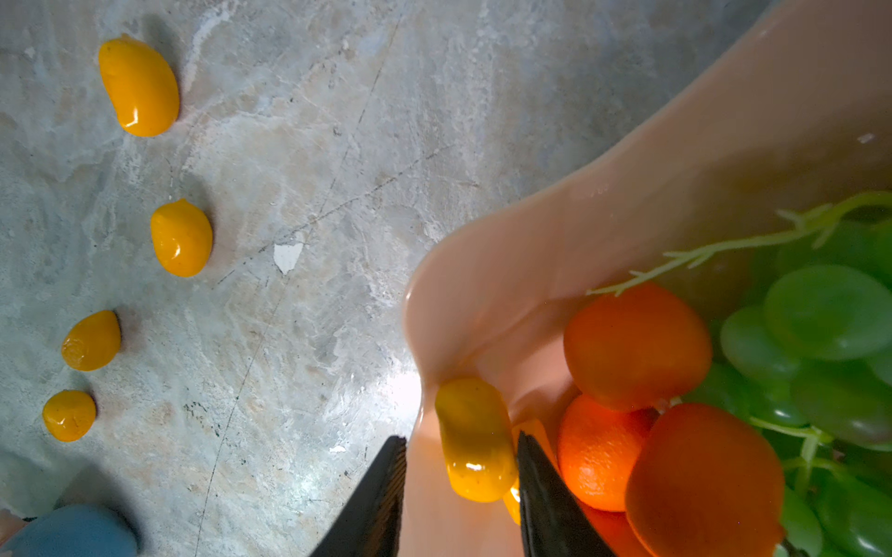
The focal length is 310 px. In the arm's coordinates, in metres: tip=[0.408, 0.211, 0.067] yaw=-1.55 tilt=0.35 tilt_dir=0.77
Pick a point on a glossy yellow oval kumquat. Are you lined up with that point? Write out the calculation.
Glossy yellow oval kumquat: pixel (475, 447)
Going straight down, the gripper lands at: (455, 452)
Offset right in the image ≈ 0.006 m
Offset up in the image ≈ 0.002 m
Image right, in the arm's axes = (cos(yaw), sin(yaw)) = (cos(-1.55), sin(-1.55)) = (0.021, -1.000)
Image up, in the arm's axes = (-sin(yaw), cos(yaw)) = (1.000, 0.021)
Move = offset right × image right + offset up × image up = 0.006 × (0.021, -1.000) + 0.002 × (1.000, 0.021) = (0.002, -0.006) m
Goal = tip + move = (0.408, 0.211) + (0.002, -0.006) = (0.410, 0.205) m
Length of the move = √(0.002² + (-0.006)²) = 0.006 m
Lined up (within 0.02 m)? 0.006 < 0.02, so yes
